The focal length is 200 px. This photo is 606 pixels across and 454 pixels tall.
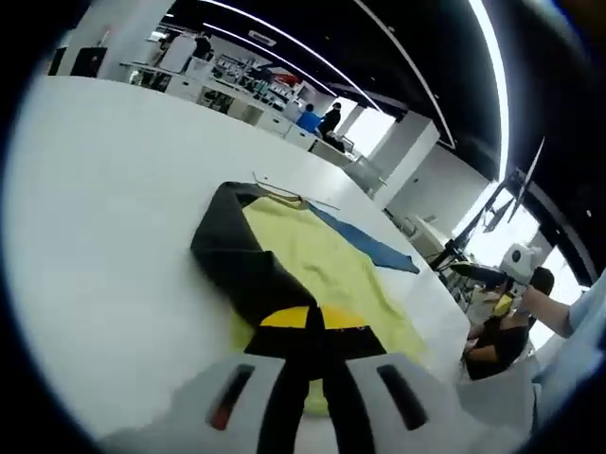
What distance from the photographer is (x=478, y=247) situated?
288.5 centimetres

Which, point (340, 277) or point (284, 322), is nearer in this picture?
point (284, 322)

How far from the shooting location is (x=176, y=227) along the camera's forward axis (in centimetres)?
21.5

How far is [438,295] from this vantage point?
547 mm

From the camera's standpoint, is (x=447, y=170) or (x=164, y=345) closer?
(x=164, y=345)

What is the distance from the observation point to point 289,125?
2.25 m

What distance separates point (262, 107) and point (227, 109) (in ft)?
8.27

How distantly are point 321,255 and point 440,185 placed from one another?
16.566 feet

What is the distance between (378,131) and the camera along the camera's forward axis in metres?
5.19

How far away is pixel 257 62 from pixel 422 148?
17.954 feet

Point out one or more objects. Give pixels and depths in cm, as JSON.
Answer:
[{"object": "black sleeve", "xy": [246, 265], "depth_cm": 17.1}, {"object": "blue sleeve", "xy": [365, 241], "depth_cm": 51.1}]

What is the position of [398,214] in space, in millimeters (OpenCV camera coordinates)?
(2244, -226, 4863)

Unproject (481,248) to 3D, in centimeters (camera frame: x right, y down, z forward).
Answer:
(333.2, 50.0, 284.2)

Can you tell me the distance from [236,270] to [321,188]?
0.52 metres

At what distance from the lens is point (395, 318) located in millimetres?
314

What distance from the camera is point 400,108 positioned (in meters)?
4.19

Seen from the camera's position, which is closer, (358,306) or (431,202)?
(358,306)

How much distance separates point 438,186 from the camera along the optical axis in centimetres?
417.0
